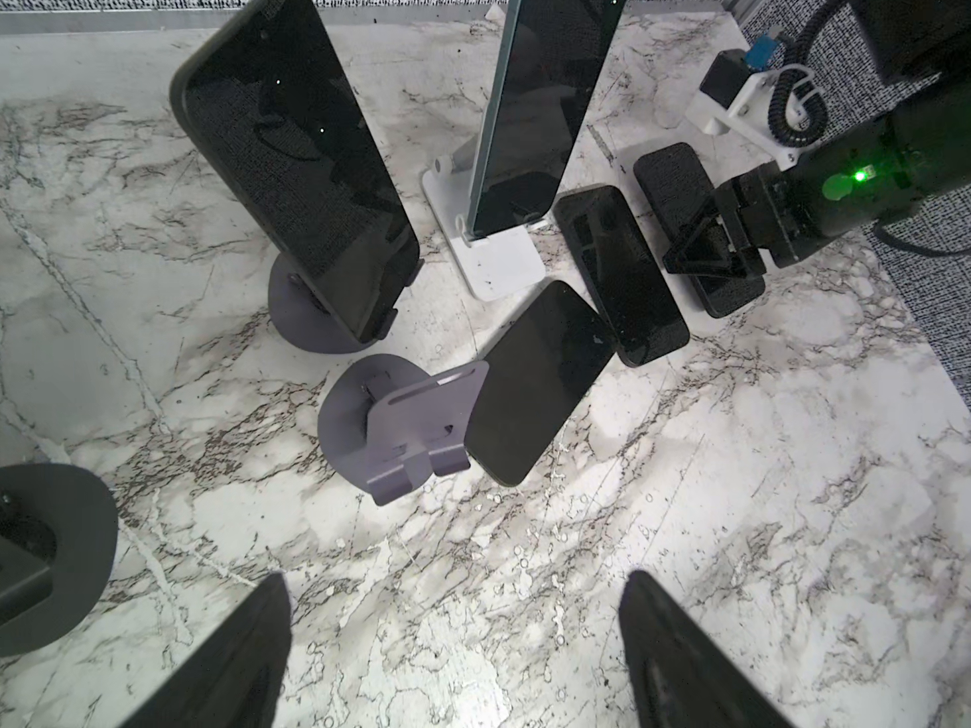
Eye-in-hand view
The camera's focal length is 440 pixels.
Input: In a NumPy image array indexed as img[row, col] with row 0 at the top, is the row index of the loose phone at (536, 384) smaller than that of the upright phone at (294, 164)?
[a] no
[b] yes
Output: a
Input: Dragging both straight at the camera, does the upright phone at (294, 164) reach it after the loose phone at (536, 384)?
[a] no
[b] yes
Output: a
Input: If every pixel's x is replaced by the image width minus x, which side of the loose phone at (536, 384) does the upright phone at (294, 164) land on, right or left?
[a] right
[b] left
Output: a
